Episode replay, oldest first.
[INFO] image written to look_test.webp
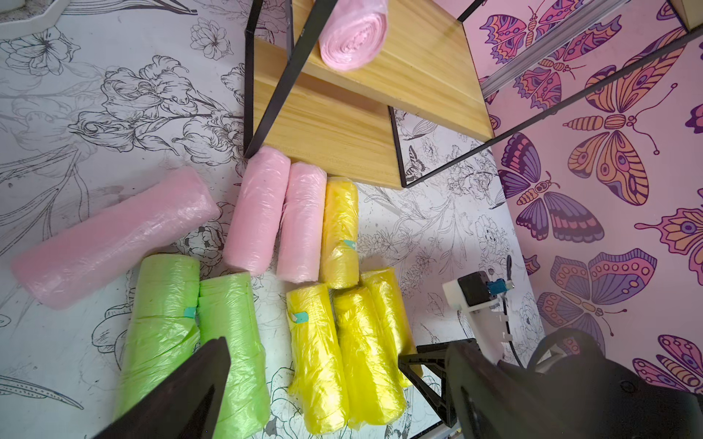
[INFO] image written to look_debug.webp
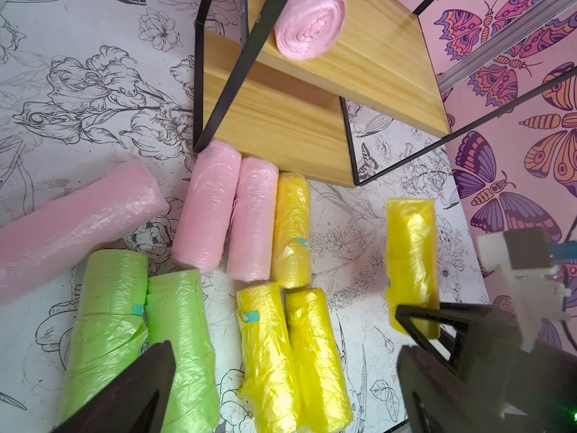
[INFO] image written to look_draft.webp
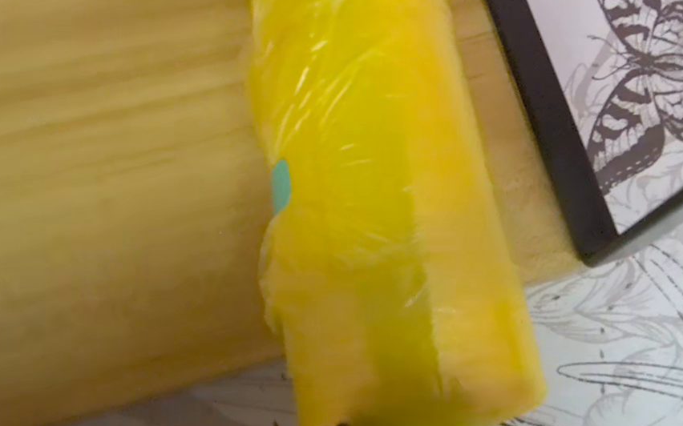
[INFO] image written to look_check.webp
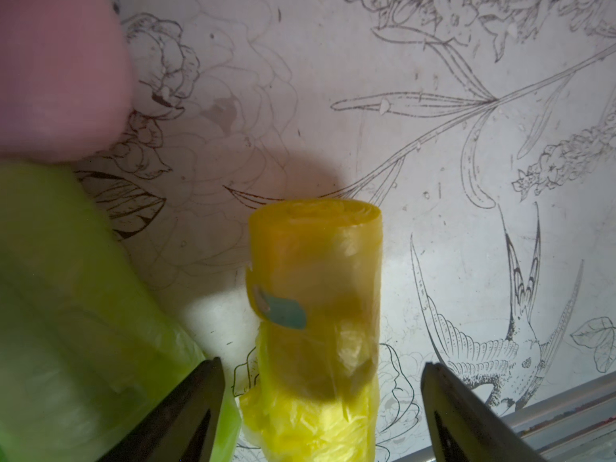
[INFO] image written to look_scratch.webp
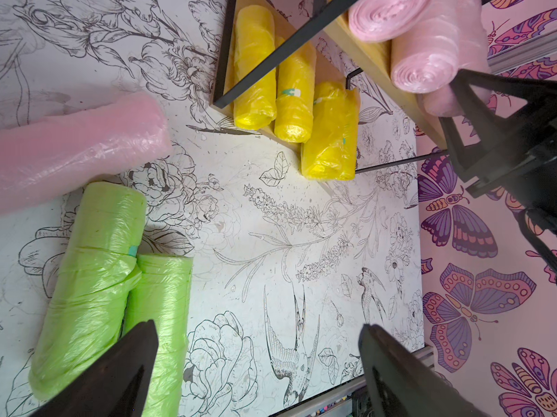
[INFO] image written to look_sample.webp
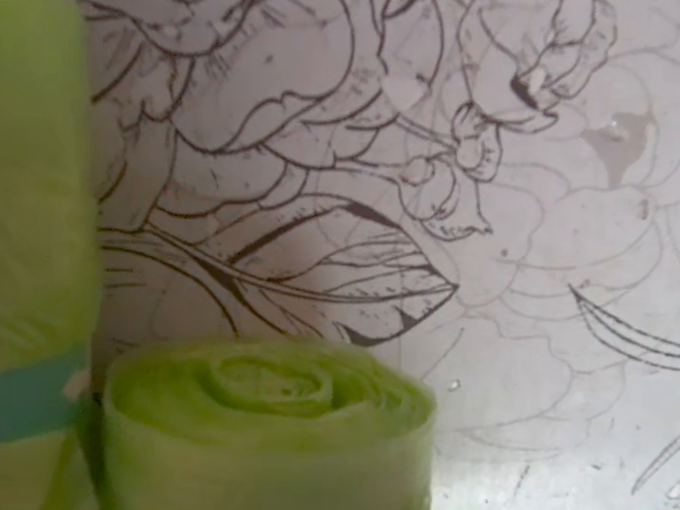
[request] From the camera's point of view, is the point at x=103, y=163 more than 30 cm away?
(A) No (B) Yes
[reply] (A)
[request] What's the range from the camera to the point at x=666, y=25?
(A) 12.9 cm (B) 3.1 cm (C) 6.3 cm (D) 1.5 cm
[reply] (A)
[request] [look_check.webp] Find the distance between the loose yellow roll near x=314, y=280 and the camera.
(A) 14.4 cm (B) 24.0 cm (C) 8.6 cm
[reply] (C)
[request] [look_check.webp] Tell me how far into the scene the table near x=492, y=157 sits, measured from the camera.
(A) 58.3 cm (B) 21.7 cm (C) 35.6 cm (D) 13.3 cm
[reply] (D)
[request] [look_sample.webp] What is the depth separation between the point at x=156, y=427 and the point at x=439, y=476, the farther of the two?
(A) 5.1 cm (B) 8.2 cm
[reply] (A)
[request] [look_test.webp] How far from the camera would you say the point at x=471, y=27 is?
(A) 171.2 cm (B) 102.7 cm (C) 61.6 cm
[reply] (C)
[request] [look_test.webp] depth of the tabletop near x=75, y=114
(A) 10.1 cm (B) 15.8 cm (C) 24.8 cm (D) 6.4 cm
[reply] (C)
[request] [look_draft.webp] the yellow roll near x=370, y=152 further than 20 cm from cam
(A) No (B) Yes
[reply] (A)
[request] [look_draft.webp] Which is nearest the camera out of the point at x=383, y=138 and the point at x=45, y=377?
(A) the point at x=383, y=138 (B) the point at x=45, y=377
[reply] (A)
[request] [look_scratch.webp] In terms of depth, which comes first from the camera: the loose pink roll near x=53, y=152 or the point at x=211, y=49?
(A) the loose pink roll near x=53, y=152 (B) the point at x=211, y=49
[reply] (A)
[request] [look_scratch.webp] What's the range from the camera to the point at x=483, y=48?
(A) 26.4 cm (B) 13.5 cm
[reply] (A)
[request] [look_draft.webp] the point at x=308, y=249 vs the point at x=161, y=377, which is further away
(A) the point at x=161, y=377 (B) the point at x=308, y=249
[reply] (A)
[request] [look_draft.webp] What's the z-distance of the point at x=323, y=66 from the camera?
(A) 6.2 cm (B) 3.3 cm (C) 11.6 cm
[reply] (C)
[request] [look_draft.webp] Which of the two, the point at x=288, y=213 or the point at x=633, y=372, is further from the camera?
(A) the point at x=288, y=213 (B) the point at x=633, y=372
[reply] (B)
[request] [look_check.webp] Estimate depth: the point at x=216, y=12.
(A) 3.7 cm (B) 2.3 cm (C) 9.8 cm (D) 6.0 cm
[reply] (C)
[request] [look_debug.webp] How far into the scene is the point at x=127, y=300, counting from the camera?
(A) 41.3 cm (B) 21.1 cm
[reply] (B)
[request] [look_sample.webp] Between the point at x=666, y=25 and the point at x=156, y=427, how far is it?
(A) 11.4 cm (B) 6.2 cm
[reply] (A)
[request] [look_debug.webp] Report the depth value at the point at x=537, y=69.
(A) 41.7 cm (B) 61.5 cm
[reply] (B)
